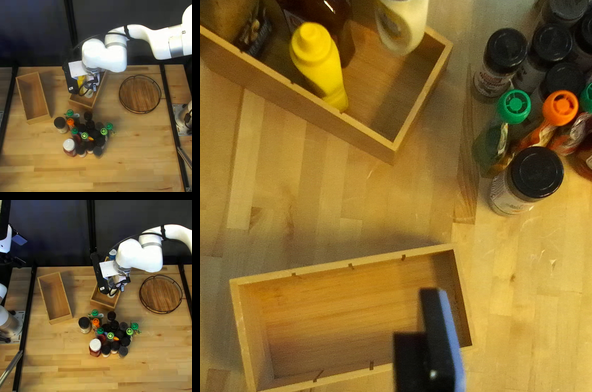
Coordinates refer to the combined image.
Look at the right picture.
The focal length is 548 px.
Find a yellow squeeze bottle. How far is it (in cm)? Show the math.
Location: (318, 68)
Edges: (305, 77), (340, 57)
Apparent size = √((340 − 305)² + (77 − 57)²) = 40 px
Actual size ≈ 4.2 cm
Depth = focal length × actual size ÷ apparent size = 548 × 4.2 ÷ 40 = 57.5 cm
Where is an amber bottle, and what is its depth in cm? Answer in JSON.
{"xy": [323, 15], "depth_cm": 57.5}
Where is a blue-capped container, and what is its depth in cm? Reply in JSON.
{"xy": [227, 5], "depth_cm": 55.9}
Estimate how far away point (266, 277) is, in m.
0.574
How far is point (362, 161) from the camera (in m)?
0.692
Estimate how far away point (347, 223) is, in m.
0.687
